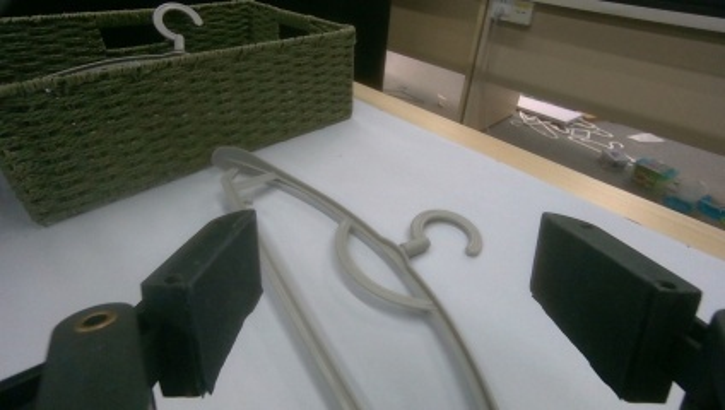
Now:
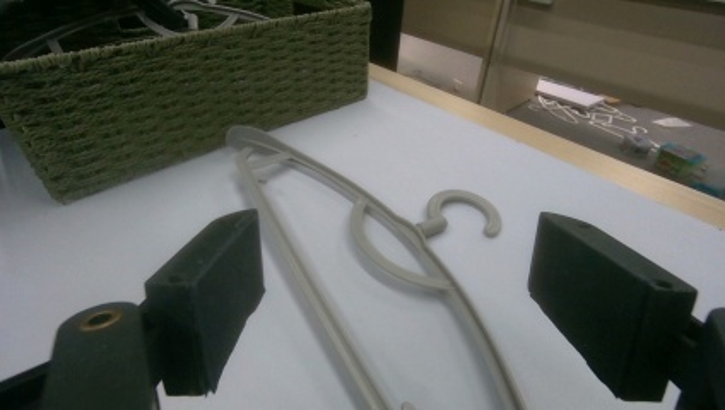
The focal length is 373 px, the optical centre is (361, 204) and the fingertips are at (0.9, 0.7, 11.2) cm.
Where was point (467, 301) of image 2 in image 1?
[449, 321]
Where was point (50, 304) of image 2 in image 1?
[35, 319]
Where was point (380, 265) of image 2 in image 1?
[364, 286]
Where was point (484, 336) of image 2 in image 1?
[465, 355]
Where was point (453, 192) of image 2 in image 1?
[436, 212]
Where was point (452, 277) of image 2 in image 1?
[434, 297]
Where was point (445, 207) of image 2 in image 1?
[428, 227]
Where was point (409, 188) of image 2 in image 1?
[392, 209]
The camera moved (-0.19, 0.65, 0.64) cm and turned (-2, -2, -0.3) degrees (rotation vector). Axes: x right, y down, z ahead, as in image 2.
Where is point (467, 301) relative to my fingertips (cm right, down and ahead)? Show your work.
Match in image 1: (449, 321)
Lens distortion: small
Corrected for the turn = (449, 321) rotated by (2, 2, 0.3) degrees = (461, 308)
Parallax in y = 308 - 301 = 7 px, too small to triangulate
Depth ≈ 24.6 cm
Right of the camera = (x - centre x) × depth / focal length = (467 - 361) × 24.6 / 373 = 7.0 cm
Down from the camera = (y - centre y) × depth / focal length = (301 - 204) × 24.6 / 373 = 6.4 cm
From the fingertips = (right, down, depth) - fingertips = (7.0, 6.4, 24.6) - (0.9, 0.7, 11.2) = (6.1, 5.7, 13.4) cm
Would the fingertips close on that exact spot? no
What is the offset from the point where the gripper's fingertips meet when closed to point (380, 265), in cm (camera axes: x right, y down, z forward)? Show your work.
Match in image 1: (364, 286)
Lens distortion: small
Corrected for the turn = (364, 286) rotated by (2, 2, 0.3) degrees = (377, 273)
Parallax in y = 273 - 265 = 8 px, too small to triangulate
Depth ≈ 27.0 cm
Right of the camera = (x - centre x) × depth / focal length = (380 - 361) × 27.0 / 373 = 1.4 cm
Down from the camera = (y - centre y) × depth / focal length = (265 - 204) × 27.0 / 373 = 4.4 cm
From the fingertips = (right, down, depth) - fingertips = (1.4, 4.4, 27.0) - (0.9, 0.7, 11.2) = (0.5, 3.7, 15.8) cm
Would the fingertips close on that exact spot? no
